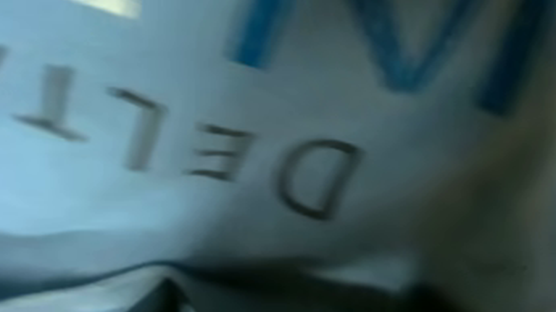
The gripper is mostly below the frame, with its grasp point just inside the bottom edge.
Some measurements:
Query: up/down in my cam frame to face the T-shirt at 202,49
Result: Up.
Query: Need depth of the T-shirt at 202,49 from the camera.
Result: 0.135 metres.
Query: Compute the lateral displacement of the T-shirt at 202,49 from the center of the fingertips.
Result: Left 0.023 metres.
